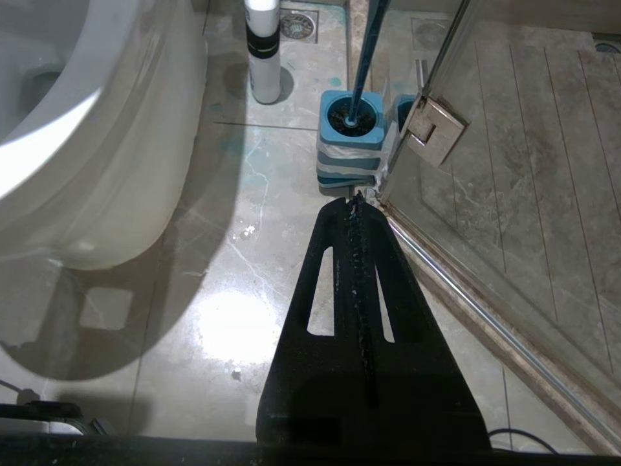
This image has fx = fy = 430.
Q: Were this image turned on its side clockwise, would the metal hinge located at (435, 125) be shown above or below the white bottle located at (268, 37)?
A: below
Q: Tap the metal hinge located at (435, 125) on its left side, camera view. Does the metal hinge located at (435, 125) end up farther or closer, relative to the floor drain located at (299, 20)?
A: farther
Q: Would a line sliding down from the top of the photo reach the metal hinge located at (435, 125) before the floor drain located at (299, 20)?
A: no
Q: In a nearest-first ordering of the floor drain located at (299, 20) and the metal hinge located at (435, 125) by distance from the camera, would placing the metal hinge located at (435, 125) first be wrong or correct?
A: correct
